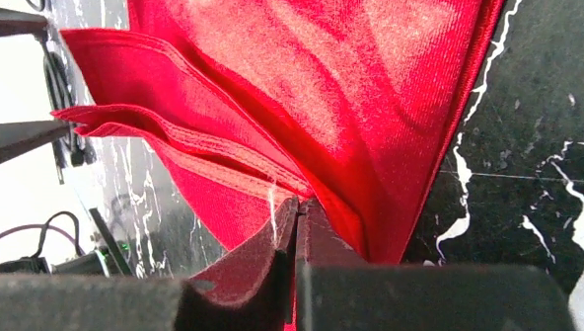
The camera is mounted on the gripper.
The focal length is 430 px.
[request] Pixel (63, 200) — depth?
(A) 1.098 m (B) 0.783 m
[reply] B
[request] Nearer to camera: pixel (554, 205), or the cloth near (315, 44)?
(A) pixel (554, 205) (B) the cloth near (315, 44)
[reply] A
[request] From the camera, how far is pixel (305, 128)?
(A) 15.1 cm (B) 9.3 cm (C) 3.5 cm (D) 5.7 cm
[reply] A
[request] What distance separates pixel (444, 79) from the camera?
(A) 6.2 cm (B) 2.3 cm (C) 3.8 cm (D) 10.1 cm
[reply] D
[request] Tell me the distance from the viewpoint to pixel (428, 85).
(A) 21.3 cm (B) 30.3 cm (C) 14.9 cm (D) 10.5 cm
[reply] D
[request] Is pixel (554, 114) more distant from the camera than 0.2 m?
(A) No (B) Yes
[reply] A
